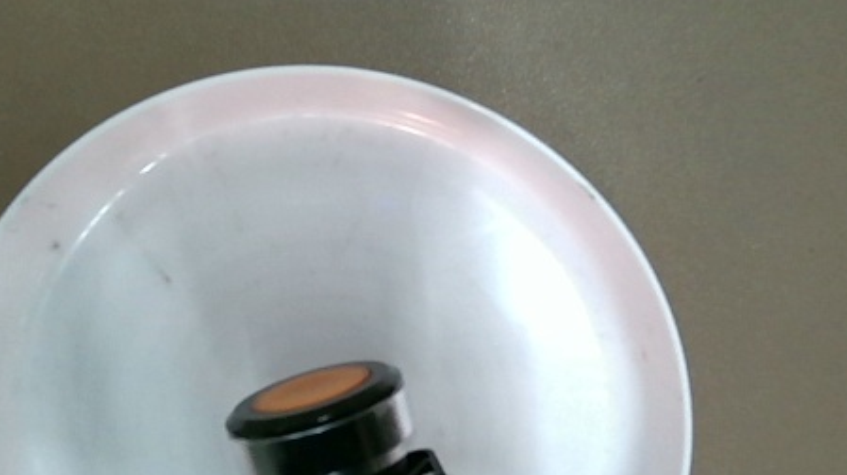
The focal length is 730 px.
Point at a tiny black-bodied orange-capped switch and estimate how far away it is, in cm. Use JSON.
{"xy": [325, 438], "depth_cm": 13.2}
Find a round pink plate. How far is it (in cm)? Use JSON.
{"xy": [85, 338], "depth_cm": 18.7}
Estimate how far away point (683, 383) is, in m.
0.178
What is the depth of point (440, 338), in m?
0.190
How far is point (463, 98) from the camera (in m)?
0.183
